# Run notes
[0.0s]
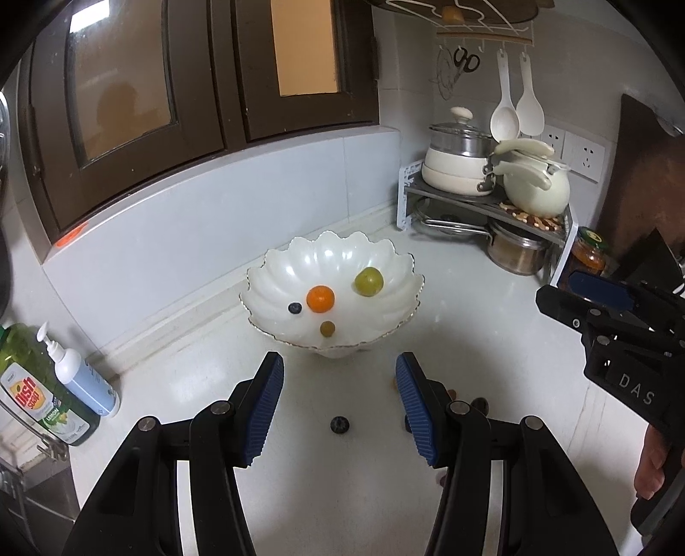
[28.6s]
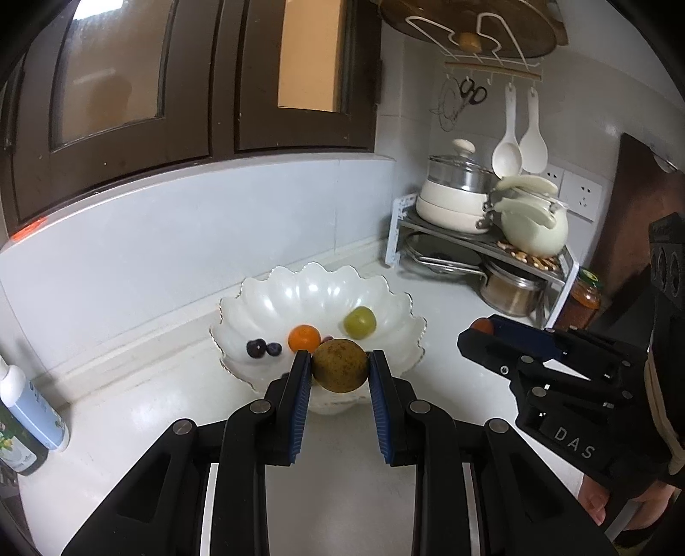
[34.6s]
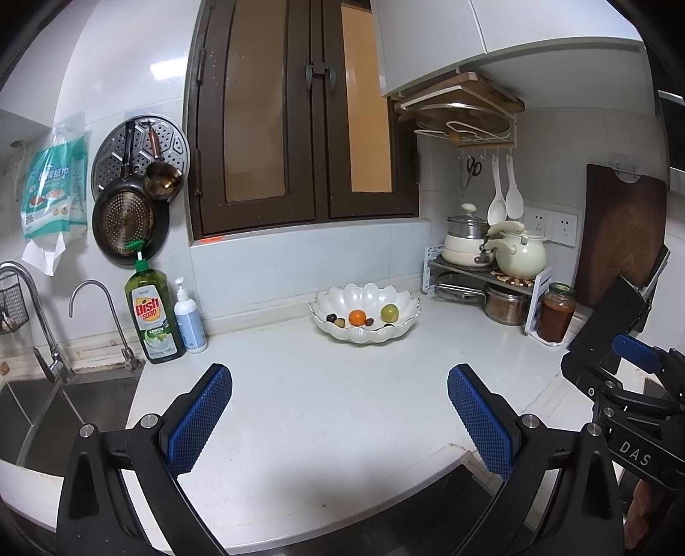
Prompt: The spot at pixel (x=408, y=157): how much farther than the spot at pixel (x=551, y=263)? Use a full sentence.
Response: The range offset of the spot at pixel (x=408, y=157) beyond the spot at pixel (x=551, y=263) is 22.8 cm.

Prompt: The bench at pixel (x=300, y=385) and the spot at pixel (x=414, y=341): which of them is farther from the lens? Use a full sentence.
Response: As for the bench at pixel (x=300, y=385) and the spot at pixel (x=414, y=341), the farther away is the spot at pixel (x=414, y=341).

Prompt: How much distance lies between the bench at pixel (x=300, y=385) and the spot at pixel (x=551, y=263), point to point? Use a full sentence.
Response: Between the bench at pixel (x=300, y=385) and the spot at pixel (x=551, y=263), the distance is 77.8 cm.

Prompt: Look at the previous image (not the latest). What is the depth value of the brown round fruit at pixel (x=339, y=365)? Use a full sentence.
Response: The camera is separated from the brown round fruit at pixel (x=339, y=365) by 11.1 cm.

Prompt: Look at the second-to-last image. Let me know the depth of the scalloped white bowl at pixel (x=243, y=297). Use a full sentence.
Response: In camera coordinates, the scalloped white bowl at pixel (x=243, y=297) has a depth of 38.5 cm.

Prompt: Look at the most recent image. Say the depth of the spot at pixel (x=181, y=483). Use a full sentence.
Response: The spot at pixel (x=181, y=483) appears at a camera distance of 24.4 cm.

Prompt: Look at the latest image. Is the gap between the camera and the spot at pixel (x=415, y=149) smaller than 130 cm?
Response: Yep

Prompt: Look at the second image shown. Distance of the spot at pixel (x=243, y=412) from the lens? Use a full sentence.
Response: Along the camera's viewing axis, the spot at pixel (x=243, y=412) is 7.4 cm out.

